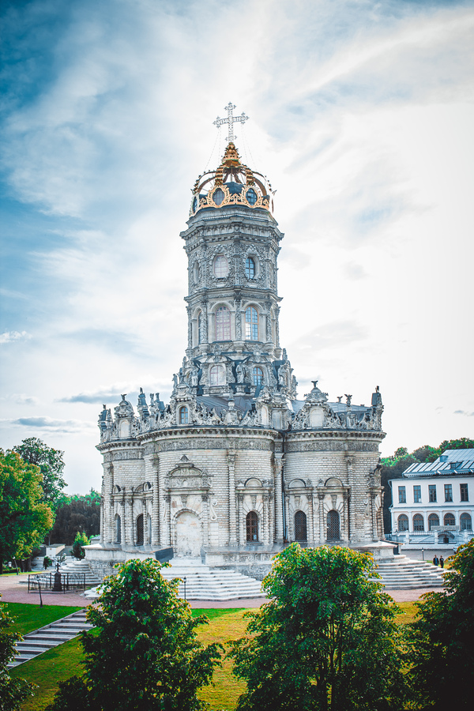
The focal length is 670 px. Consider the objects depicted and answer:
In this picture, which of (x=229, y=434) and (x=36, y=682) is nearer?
(x=36, y=682)

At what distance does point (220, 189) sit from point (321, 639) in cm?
4081

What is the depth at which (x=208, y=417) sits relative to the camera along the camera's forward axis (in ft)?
137

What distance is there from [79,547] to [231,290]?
29.7m

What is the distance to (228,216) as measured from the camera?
50625 mm

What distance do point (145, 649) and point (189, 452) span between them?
26.3 meters

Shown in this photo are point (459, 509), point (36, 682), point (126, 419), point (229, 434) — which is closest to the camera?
point (36, 682)

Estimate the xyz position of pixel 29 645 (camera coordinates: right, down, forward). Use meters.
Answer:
(-8.96, 12.55, 29.11)

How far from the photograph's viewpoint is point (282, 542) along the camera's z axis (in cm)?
4444

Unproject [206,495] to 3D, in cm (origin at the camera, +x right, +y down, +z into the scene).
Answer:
(-185, 854, 4103)

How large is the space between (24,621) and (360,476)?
2343 centimetres

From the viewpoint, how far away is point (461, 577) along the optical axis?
1786 cm

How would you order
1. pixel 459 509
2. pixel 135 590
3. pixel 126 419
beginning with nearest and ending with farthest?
pixel 135 590
pixel 126 419
pixel 459 509

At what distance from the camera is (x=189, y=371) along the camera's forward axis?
48344 millimetres

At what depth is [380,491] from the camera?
46844 mm

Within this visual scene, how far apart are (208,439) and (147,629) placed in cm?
2617

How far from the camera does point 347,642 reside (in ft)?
54.7

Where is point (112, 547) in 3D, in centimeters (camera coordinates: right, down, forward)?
(-911, 1402, 4928)

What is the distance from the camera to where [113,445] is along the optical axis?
5056 cm

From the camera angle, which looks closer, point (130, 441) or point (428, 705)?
point (428, 705)

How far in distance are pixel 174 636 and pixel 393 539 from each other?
198ft

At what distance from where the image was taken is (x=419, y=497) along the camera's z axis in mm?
71938

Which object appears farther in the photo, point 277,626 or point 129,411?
point 129,411
